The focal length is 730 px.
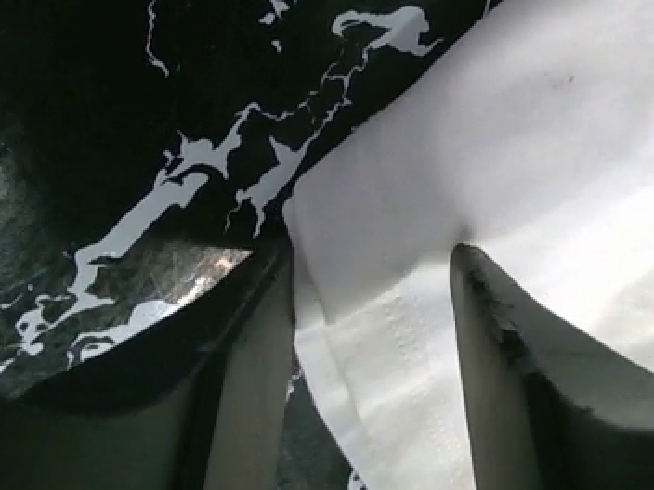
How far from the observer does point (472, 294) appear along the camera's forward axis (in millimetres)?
121

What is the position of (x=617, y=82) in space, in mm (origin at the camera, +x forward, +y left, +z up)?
(134, -56, 31)

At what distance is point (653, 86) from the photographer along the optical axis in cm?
13.4

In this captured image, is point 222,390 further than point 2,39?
No

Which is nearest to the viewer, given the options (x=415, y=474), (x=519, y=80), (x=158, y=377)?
(x=158, y=377)

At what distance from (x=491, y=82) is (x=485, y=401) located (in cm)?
6.0

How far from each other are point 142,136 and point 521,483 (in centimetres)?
8.8

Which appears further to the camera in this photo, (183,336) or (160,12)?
(160,12)

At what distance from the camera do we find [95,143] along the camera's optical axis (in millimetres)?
129

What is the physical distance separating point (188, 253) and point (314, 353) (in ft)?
0.116

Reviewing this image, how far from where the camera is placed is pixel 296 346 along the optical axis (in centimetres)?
15.8

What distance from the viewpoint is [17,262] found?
0.449ft

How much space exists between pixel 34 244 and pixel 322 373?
0.066m

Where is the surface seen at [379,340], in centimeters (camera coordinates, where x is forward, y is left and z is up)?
(16.2, -1.2, -2.1)

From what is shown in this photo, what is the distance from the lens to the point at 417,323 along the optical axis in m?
0.162

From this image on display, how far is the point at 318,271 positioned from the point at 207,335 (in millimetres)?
54

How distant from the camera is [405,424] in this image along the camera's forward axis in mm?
178

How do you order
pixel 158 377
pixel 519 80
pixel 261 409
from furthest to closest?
1. pixel 519 80
2. pixel 261 409
3. pixel 158 377

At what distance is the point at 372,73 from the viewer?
0.463 ft

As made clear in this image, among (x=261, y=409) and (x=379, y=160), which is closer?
(x=261, y=409)

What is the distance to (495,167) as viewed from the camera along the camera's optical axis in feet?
0.460

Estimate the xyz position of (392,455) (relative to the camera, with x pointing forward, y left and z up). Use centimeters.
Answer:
(18.1, -1.6, -5.1)

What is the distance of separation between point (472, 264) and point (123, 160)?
6.6 centimetres
